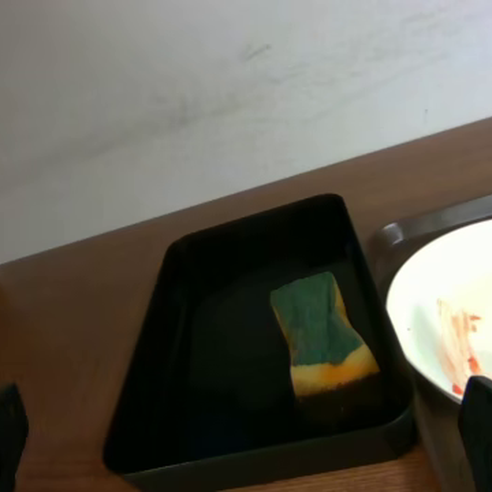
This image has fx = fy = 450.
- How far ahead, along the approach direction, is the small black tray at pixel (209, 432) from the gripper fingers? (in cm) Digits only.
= 14.7
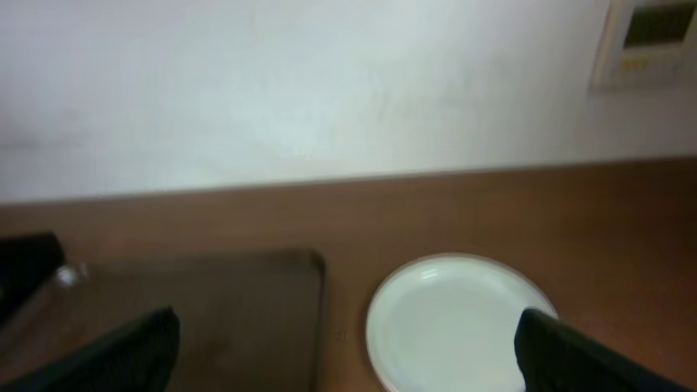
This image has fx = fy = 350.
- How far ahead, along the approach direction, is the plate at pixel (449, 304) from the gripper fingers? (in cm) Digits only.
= 24.1
